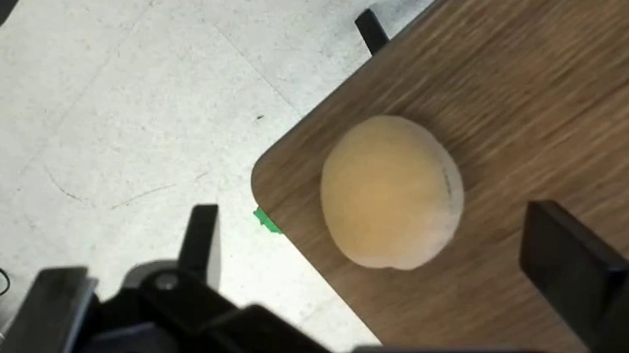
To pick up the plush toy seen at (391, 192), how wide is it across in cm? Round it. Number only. 5
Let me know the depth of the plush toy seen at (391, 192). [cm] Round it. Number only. 18
